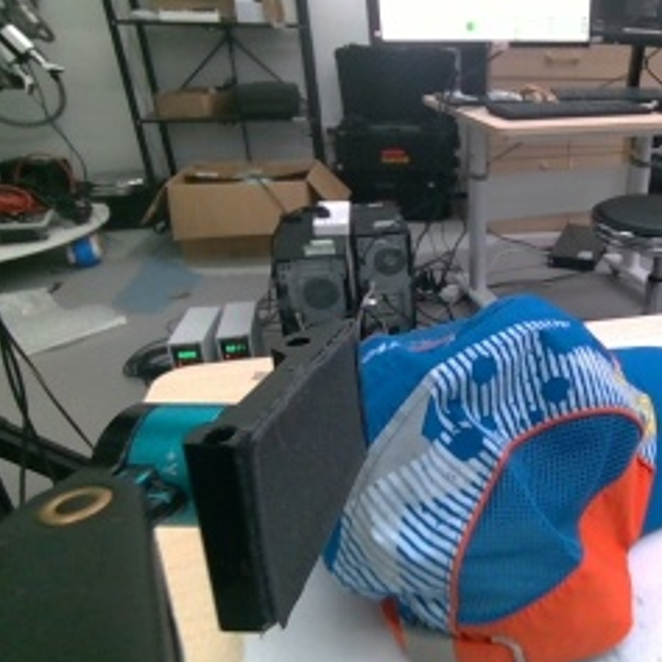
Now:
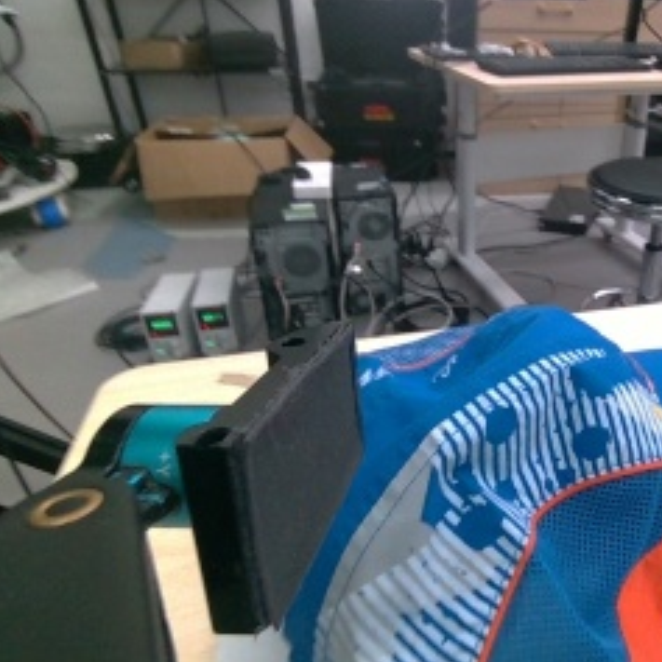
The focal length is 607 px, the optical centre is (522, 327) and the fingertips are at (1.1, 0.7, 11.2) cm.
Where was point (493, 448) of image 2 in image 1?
[477, 388]
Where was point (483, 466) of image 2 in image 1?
[470, 402]
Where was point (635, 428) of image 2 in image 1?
[591, 380]
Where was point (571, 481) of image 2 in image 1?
[540, 420]
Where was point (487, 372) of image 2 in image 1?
[474, 332]
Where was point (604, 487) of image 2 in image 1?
[566, 425]
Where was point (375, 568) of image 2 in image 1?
[387, 468]
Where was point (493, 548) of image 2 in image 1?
[475, 459]
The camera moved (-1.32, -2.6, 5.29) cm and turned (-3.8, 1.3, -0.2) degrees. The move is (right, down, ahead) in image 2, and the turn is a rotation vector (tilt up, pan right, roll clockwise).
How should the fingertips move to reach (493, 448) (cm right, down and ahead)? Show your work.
Match in image 1: (477, 388)
Lens distortion: small
With the camera's turn undone = (477, 388) rotated by (3.8, -1.3, 0.2) degrees = (463, 347)
Parallax in y = 347 - 448 = -101 px
Pixels from centre = 347 - 327 = 20 px
Depth = (focal length · move down - pixels from centre · move ahead) / parallax = (607 · (-2.6) - 20 · 5.29) / (-101) = (-1578.2 - 105.8) / (-101) = -1684 / (-101) = 16.7 cm
Right of the camera = (x - centre x) · depth / focal length = (493 - 522) · 16.7 / 607 = -0.8 cm
Down from the camera = (y - centre y) · depth / focal length = (448 - 327) · 16.7 / 607 = 3.3 cm
Offset = (right, down, depth) - fingertips = (-0.8, 3.3, 16.7) - (1.1, 0.7, 11.2) = (-1.9, 2.6, 5.5) cm
Would the fingertips close on that exact spot? no
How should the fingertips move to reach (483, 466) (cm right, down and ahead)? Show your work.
Match in image 1: (470, 402)
Lens distortion: small
With the camera's turn undone = (470, 402) rotated by (3.8, -1.3, 0.2) degrees = (456, 361)
Parallax in y = 361 - 466 = -105 px
Pixels from centre = 361 - 327 = 34 px
Depth = (focal length · move down - pixels from centre · move ahead) / parallax = (607 · (-2.6) - 34 · 5.29) / (-105) = (-1578.2 - 179.86) / (-105) = -1758.06 / (-105) = 16.7 cm
Right of the camera = (x - centre x) · depth / focal length = (483 - 522) · 16.7 / 607 = -1.1 cm
Down from the camera = (y - centre y) · depth / focal length = (466 - 327) · 16.7 / 607 = 3.8 cm
Offset = (right, down, depth) - fingertips = (-1.1, 3.8, 16.7) - (1.1, 0.7, 11.2) = (-2.2, 3.1, 5.5) cm
Would the fingertips close on that exact spot? no
